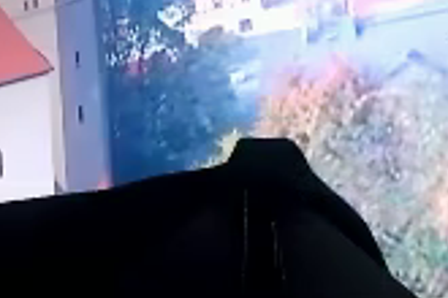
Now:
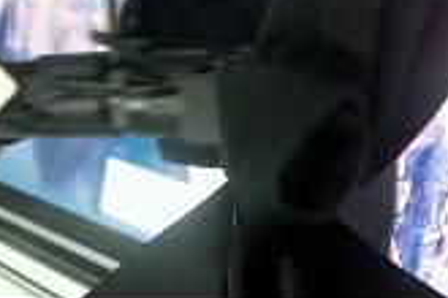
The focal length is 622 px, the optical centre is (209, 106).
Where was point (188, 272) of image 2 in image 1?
on the gripper
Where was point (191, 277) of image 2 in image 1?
on the gripper
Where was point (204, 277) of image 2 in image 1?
on the gripper
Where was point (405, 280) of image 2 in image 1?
on the gripper
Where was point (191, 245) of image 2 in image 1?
on the gripper
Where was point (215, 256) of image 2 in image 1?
on the gripper
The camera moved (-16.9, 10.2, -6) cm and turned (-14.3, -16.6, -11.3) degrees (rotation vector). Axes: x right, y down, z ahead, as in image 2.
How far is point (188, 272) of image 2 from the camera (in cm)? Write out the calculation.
Same point in image 1: it moves with the camera, so can't triangulate
Depth by eye ≈ 11.0 cm
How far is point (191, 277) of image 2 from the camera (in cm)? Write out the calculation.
Same point in image 1: it moves with the camera, so can't triangulate
Depth by eye ≈ 10.9 cm
